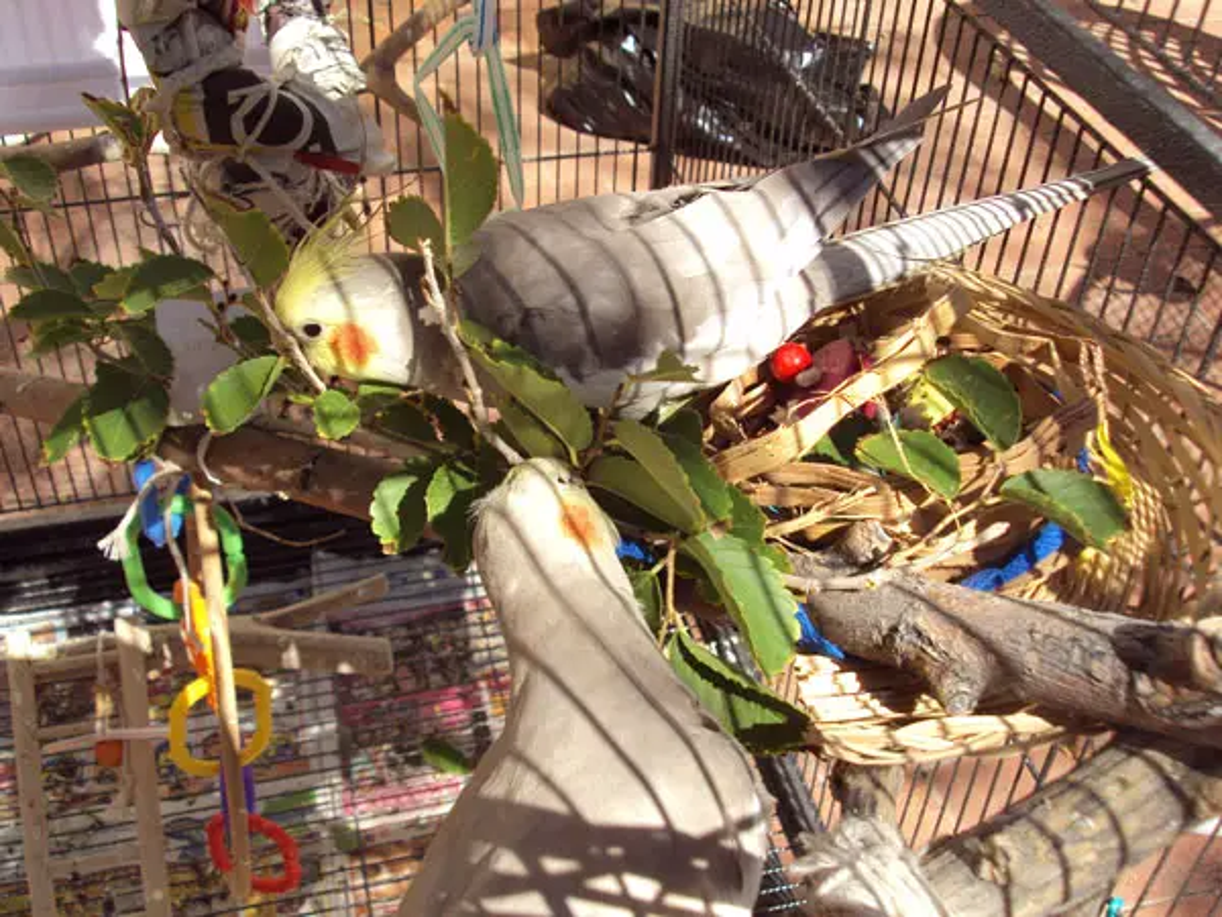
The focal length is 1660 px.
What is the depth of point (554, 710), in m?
0.51
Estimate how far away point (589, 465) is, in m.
0.62
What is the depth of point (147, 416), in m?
0.68
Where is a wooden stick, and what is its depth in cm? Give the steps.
Position in the image: (225, 693)
Endpoints: (196, 486), (245, 901)
Span in the image = √((245 - 196)² + (901 - 486)²) = 418 px
True span ≈ 19.6 cm
Distance from the camera = focal length × true span / span in the image = 1660 × 19.6 / 418 = 77.8 cm
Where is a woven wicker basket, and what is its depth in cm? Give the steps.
Position in the image: (970, 522)
Endpoints: (791, 551), (1198, 384)
Span in the image = √((1198 - 791)² + (551 - 384)²) = 440 px
True span ≈ 19.3 cm
Distance from the camera = focal length × true span / span in the image = 1660 × 19.3 / 440 = 72.8 cm
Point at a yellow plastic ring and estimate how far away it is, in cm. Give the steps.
Position in the image: (196, 697)
Endpoints: (170, 750), (269, 693)
Span in the image = √((269 - 170)² + (750 - 693)²) = 114 px
True span ≈ 5.6 cm
Distance from the camera = focal length × true span / span in the image = 1660 × 5.6 / 114 = 81.5 cm
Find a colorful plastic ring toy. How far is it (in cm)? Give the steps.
Position in the image: (159, 600)
Endpoints: (127, 583), (241, 547)
Span in the image = √((241 - 127)² + (583 - 547)²) = 120 px
True span ≈ 6.0 cm
Distance from the camera = focal length × true span / span in the image = 1660 × 6.0 / 120 = 83.0 cm
